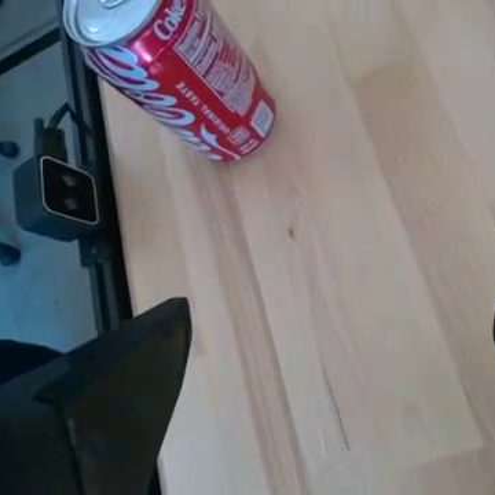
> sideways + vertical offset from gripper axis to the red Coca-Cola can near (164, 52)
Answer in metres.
Move 0.075 metres left and 0.068 metres up.
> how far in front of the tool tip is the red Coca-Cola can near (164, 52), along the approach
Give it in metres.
Estimated 0.125 metres.
